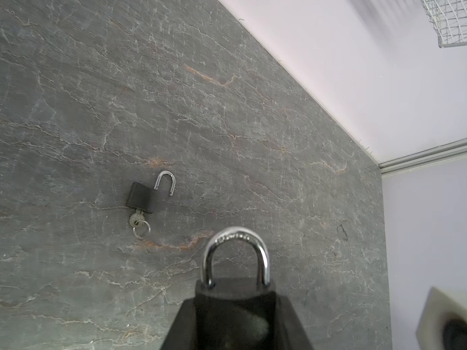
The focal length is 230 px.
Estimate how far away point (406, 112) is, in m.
0.621
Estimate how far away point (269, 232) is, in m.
0.401
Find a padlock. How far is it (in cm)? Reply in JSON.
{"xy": [234, 302], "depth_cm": 8.2}
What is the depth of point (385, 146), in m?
0.738
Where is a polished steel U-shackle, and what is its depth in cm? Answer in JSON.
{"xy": [232, 233], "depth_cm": 8.8}
